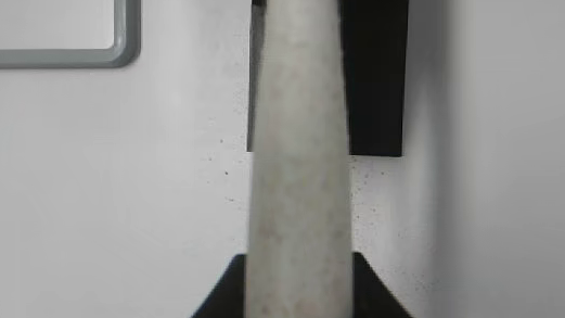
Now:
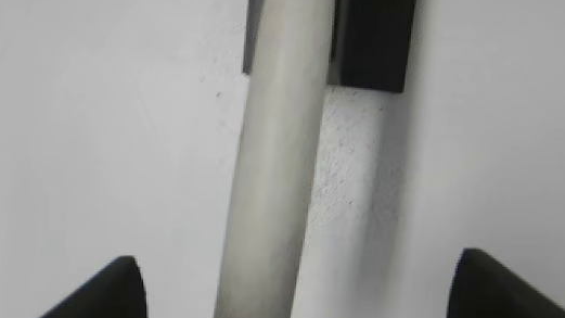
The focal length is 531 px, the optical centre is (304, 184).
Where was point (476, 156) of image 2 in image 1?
[479, 212]
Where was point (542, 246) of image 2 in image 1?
[555, 296]
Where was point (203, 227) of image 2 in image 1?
hidden
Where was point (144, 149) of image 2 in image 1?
[160, 229]
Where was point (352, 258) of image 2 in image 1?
out of view
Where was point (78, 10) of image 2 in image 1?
[91, 105]
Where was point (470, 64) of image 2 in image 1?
[463, 125]
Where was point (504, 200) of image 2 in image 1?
[512, 252]
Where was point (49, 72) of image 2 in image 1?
[67, 164]
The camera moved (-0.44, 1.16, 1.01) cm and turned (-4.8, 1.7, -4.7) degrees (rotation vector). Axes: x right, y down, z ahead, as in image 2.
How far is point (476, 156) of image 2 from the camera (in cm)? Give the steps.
Same point in image 1: (479, 212)
Lens distortion: small
Without the rotation = (479, 212) rotated by (4.8, -1.7, 4.7) degrees = (460, 181)
Parallax in y = 181 - 156 = 25 px
Pixels from centre = 181 - 184 = -3 px
Depth = (focal length · move down - pixels from centre · move ahead) / parallax = (531 · 1.16 - (-3) · 1.01) / 25 = (615.96 - (-3.03)) / 25 = 618.99 / 25 = 24.8 cm
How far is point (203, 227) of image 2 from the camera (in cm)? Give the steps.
Same point in image 1: hidden, so can't triangulate
Depth by eye ≈ 27.1 cm
